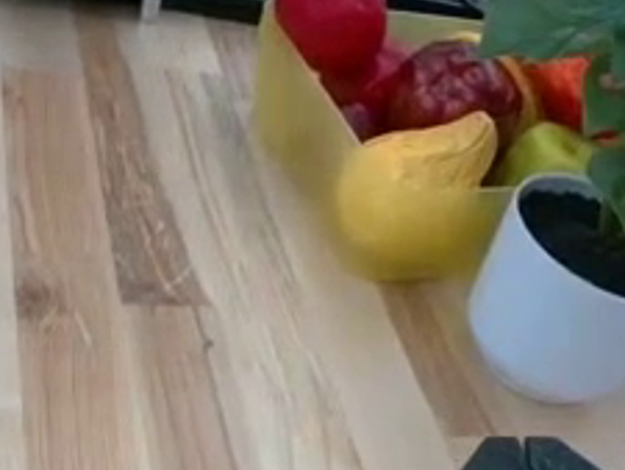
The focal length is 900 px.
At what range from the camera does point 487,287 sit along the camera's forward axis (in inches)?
17.00

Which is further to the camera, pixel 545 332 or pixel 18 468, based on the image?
pixel 545 332

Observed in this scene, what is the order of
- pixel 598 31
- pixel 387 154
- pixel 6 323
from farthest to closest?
pixel 387 154 → pixel 6 323 → pixel 598 31

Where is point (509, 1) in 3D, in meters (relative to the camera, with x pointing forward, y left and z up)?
(0.365, -0.080, 0.093)

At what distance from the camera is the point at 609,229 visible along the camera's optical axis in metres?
0.41

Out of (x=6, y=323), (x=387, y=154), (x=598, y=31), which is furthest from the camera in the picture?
(x=387, y=154)

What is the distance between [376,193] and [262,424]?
0.14 m

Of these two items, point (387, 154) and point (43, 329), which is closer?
point (43, 329)

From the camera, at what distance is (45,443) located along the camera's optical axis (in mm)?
350

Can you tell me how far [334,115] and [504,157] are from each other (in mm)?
110

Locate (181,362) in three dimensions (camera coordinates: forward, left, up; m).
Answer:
(0.400, 0.055, -0.056)

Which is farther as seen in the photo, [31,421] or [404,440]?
[404,440]

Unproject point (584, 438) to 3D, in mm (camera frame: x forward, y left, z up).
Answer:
(429, -135, -100)

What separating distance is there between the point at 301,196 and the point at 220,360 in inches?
5.63

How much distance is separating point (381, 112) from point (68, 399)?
240 millimetres

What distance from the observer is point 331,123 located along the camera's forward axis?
1.561 ft

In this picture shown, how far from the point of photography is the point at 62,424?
359 mm

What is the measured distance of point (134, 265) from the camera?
440 mm

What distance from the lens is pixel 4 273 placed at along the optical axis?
0.41 meters

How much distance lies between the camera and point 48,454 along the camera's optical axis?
347 millimetres

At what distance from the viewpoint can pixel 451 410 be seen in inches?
16.57

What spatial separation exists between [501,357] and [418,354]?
42 mm

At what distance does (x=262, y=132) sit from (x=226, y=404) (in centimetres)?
21.8
